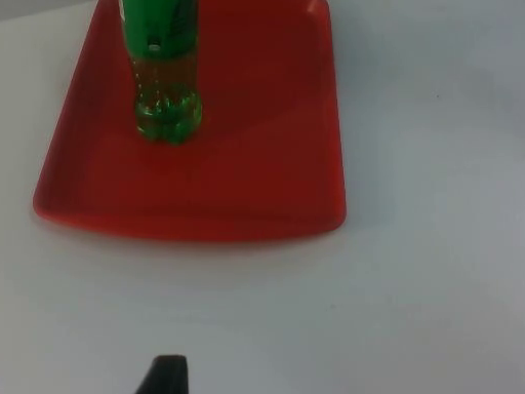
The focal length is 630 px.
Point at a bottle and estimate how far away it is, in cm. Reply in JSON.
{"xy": [158, 3], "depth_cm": 45.8}
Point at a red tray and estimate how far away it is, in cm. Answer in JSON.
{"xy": [256, 176], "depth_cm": 54.5}
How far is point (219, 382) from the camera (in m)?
0.425
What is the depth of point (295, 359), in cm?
43.5
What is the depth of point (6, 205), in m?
0.529
